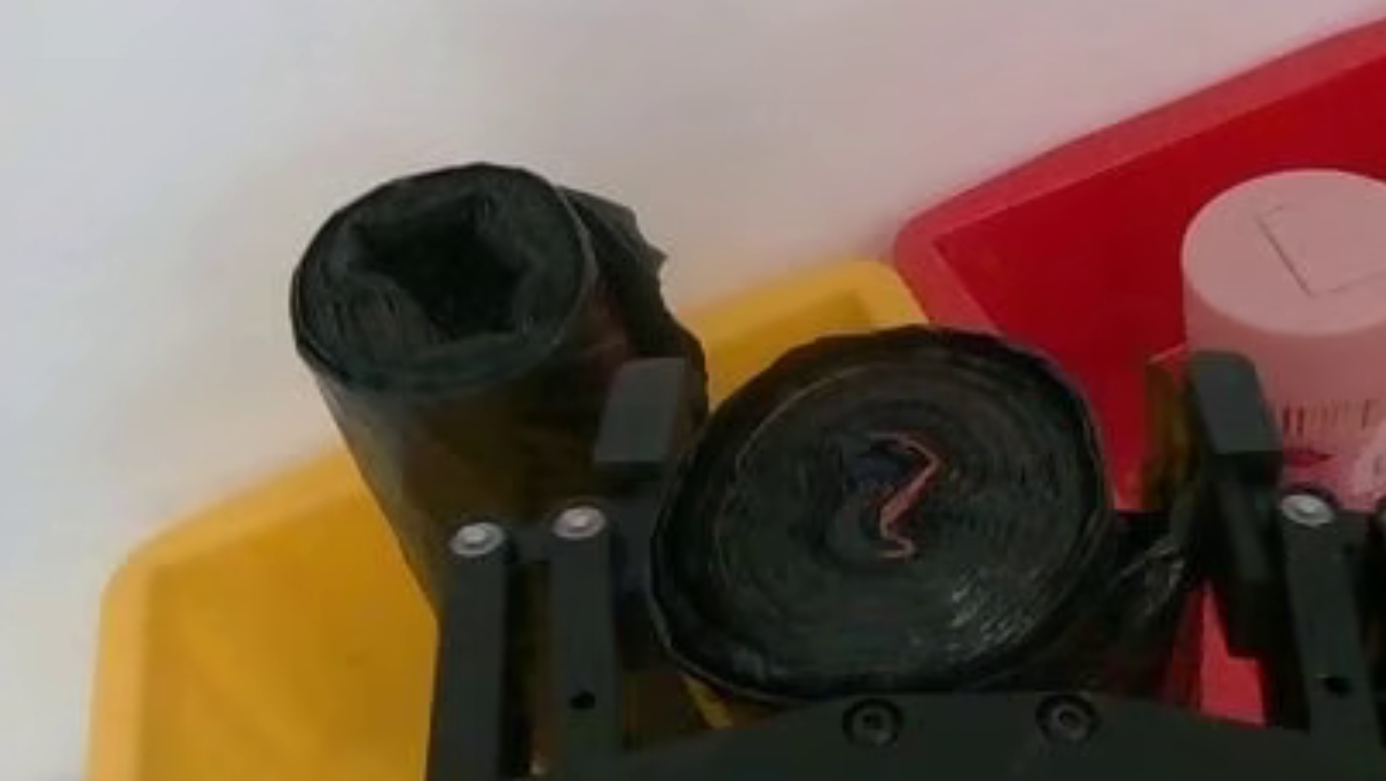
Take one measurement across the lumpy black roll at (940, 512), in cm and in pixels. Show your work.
Actual size ≈ 5.2 cm
Opposite edges: (659, 522), (1113, 506)
Size in pixels = sqrt((1113 - 659)^2 + (522 - 506)^2) = 454 px
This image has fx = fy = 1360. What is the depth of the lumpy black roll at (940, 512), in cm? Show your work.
Depth = focal length * actual size / size in pixels = 1360 * 5.2 / 454 = 15.6 cm
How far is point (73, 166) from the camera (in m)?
0.236
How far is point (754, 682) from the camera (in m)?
0.144
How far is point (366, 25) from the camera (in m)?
0.245
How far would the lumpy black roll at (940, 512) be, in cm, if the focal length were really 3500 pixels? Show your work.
Depth = focal length * actual size / size in pixels = 3500 * 5.2 / 454 = 40.1 cm
